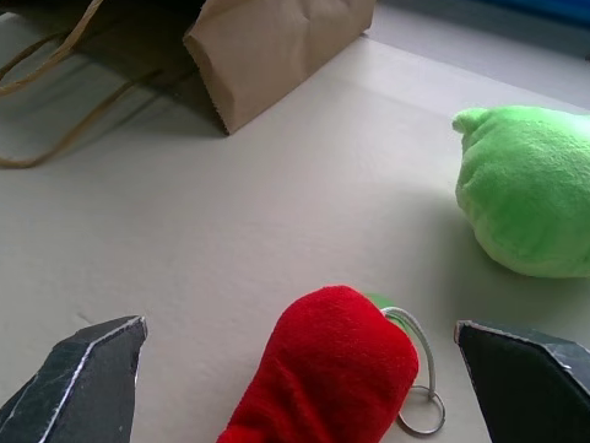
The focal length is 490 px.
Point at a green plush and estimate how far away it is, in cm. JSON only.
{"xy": [561, 189], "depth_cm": 17.4}
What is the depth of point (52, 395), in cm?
6.7
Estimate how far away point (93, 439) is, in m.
0.072
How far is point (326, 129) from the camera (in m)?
0.271
